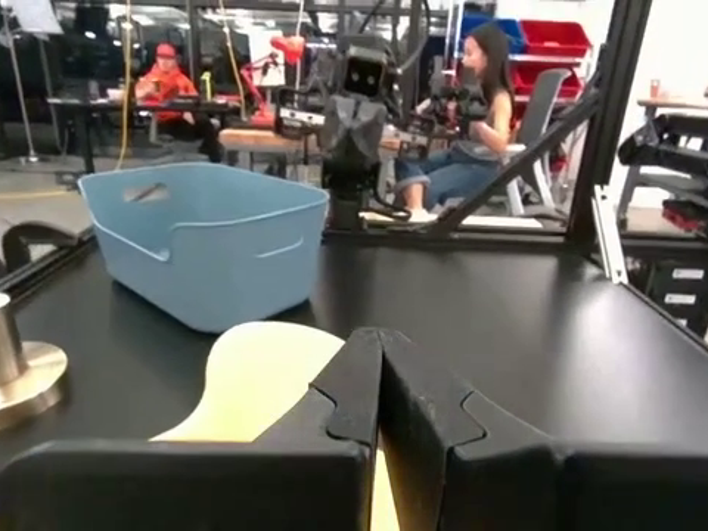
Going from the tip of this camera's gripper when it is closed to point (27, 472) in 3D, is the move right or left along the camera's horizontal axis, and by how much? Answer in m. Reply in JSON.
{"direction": "left", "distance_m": 0.030}

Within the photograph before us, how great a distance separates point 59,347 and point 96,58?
4.04m

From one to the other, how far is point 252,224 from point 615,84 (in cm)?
57.1

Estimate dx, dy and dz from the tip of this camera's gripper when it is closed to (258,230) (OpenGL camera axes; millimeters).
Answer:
(-97, 54, -348)

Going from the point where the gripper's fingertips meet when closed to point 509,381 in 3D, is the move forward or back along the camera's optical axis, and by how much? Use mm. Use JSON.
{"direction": "forward", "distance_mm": 329}

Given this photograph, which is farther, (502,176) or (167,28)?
(167,28)

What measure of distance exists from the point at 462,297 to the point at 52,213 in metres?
3.68

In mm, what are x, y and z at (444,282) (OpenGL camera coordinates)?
(122, -23, -655)

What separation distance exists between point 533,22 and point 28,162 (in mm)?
4666

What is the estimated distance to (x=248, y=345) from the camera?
245mm

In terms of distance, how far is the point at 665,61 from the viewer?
8.806ft

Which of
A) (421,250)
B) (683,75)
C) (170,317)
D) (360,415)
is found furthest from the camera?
(683,75)

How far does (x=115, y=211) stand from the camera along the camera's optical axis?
616 mm

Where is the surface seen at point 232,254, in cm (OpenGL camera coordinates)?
(-11.5, 1.0, -44.5)

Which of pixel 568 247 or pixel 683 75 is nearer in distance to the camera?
pixel 568 247

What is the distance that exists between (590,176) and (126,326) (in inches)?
27.35

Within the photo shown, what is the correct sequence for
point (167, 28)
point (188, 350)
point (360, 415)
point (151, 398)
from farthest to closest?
point (167, 28)
point (188, 350)
point (151, 398)
point (360, 415)

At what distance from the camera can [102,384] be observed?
0.40m

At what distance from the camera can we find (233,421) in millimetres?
245

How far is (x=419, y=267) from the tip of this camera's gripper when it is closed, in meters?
0.60

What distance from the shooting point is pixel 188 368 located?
0.43 m

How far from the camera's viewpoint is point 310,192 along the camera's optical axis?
570mm

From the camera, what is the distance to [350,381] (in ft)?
0.25

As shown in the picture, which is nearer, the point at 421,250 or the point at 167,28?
the point at 421,250

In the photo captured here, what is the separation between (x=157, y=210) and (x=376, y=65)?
0.36 metres

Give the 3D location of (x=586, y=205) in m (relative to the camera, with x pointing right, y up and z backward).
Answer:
(0.373, 0.096, -0.783)

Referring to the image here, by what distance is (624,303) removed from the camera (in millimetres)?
624
